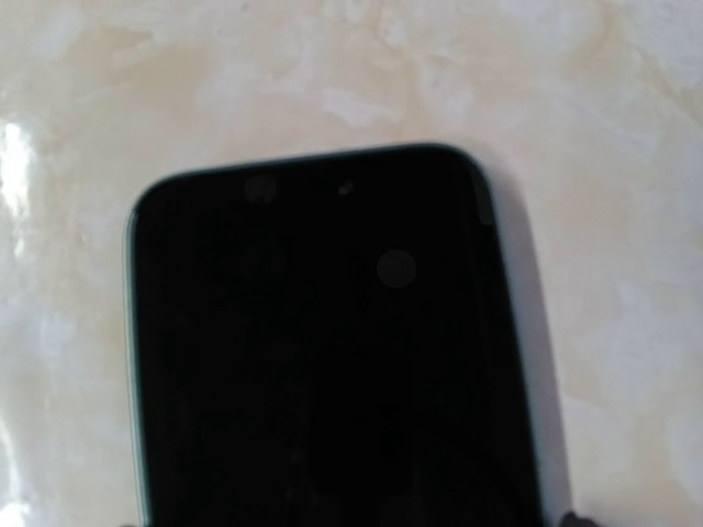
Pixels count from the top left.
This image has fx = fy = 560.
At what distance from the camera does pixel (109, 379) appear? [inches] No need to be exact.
around 4 inches

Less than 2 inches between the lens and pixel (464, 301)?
no

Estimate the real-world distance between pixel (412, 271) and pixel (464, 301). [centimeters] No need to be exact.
around 1 centimeter

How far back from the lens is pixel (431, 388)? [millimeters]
around 97 millimeters

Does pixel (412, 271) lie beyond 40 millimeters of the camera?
yes

